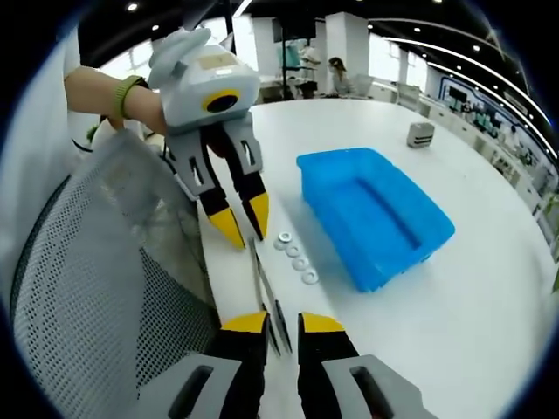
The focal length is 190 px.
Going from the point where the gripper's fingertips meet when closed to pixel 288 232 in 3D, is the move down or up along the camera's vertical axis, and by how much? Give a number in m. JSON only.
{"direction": "up", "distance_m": 0.052}

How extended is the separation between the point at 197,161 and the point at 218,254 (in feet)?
0.33

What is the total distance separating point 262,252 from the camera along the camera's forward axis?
7.42 inches

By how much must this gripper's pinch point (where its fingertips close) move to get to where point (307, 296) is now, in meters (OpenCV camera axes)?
(0.019, 0.003, 0.030)

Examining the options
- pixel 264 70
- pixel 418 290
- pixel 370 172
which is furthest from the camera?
pixel 264 70

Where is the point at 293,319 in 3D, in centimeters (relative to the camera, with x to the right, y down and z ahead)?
(1.0, 8.2, 14.2)

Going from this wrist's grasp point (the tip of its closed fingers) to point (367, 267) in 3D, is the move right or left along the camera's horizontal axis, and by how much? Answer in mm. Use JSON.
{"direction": "right", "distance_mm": 61}

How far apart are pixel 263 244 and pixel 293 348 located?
0.358ft

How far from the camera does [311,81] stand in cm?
186.1

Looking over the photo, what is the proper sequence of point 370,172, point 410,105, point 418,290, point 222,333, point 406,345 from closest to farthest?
point 222,333 < point 406,345 < point 418,290 < point 370,172 < point 410,105

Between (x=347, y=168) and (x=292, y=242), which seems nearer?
(x=292, y=242)

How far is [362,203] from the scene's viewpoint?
0.22m

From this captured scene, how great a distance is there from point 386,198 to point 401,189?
0.03 metres

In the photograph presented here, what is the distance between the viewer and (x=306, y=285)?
0.16 m

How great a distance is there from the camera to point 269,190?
253mm

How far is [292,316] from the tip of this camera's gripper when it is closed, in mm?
26

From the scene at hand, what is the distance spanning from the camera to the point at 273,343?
12.7cm

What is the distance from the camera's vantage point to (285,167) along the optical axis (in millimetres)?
291

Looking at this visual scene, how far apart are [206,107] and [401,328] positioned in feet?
0.79

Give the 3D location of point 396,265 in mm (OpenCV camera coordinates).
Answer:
(81, 30, 111)

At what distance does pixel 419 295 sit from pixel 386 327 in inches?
2.12

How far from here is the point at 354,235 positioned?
136mm

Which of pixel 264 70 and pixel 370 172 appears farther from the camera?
pixel 264 70

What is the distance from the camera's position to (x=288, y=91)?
1.88 metres

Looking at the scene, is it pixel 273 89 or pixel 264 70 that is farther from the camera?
pixel 264 70

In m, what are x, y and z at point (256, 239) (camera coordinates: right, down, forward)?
(-0.028, 0.017, 0.199)
